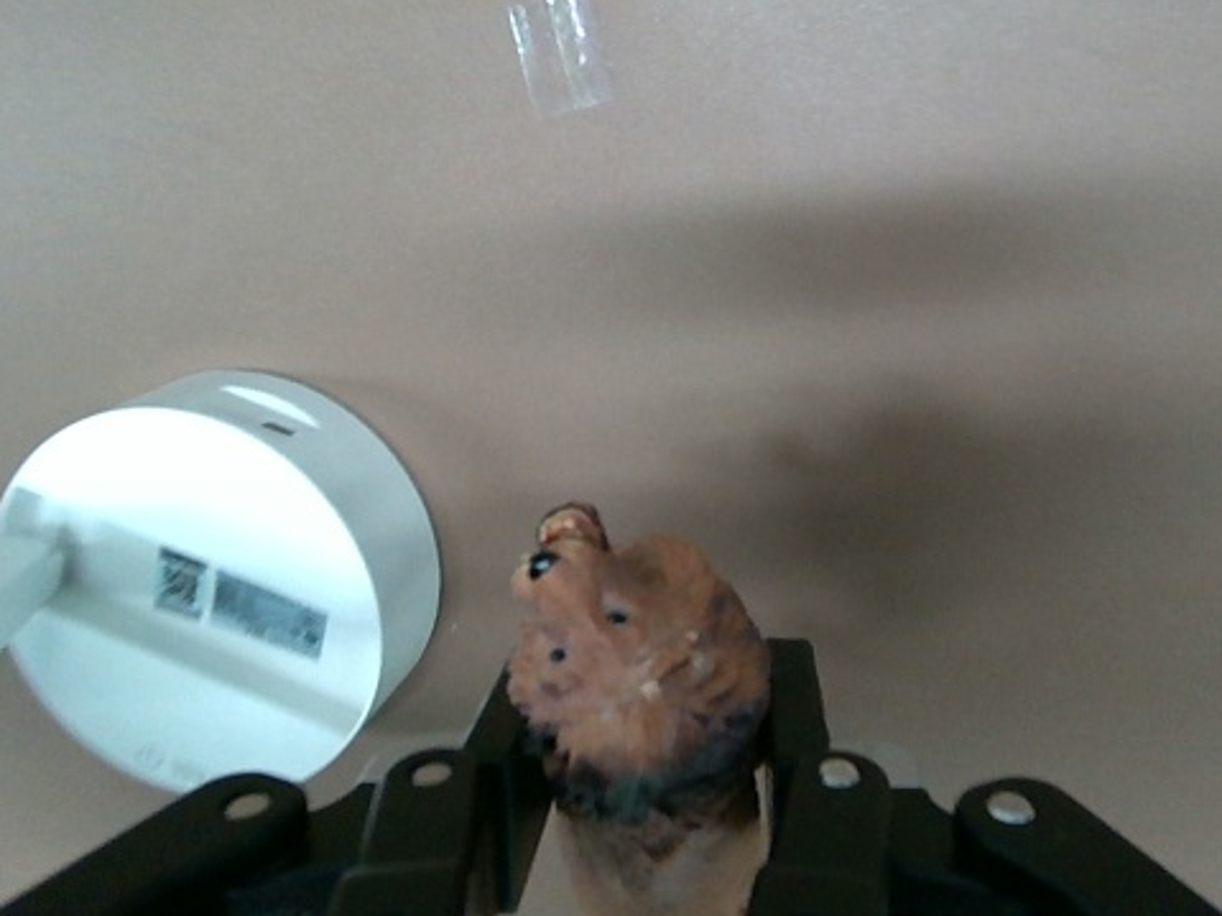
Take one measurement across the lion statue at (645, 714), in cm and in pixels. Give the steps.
Actual size: about 3.3 cm
Edge pixels: (520, 711), (764, 718)
Apparent size = sqrt((764 - 520)^2 + (718 - 711)^2) = 244 px
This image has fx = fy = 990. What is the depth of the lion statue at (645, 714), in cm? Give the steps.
Distance from the camera = focal length * actual size / apparent size = 990 * 3.3 / 244 = 13.4 cm
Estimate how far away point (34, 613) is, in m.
0.27
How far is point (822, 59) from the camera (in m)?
0.24
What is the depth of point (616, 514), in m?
0.28
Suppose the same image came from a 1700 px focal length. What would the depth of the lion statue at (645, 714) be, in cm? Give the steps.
Distance from the camera = focal length * actual size / apparent size = 1700 * 3.3 / 244 = 23.0 cm
